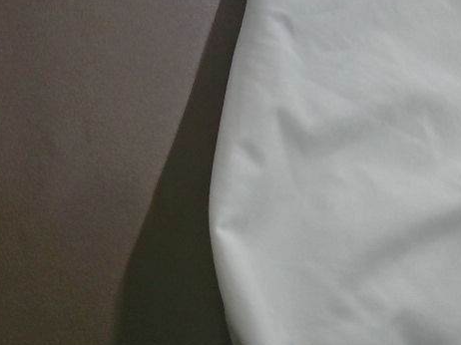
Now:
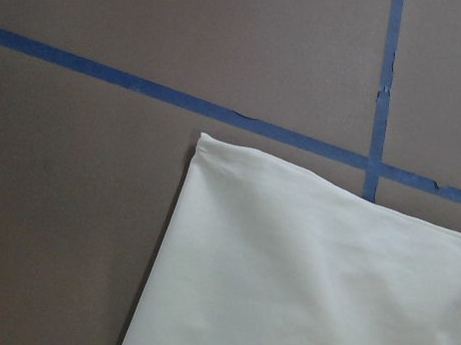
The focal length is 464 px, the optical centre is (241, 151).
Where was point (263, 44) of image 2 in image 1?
out of view
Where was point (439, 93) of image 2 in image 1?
out of view
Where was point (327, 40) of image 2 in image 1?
out of view
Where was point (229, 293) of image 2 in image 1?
[378, 1]
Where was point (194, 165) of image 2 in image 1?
out of view
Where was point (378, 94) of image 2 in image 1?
out of view
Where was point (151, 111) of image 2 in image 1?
out of view
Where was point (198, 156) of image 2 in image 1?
out of view
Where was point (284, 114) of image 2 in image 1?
out of view
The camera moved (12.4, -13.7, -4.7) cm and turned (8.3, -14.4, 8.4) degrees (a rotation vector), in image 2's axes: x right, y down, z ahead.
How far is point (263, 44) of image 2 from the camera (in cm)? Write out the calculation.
Match in image 1: out of view, so can't triangulate
Estimated depth ≈ 32.2 cm
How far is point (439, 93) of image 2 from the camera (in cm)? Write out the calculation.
Match in image 1: out of view, so can't triangulate
Estimated depth ≈ 35.1 cm
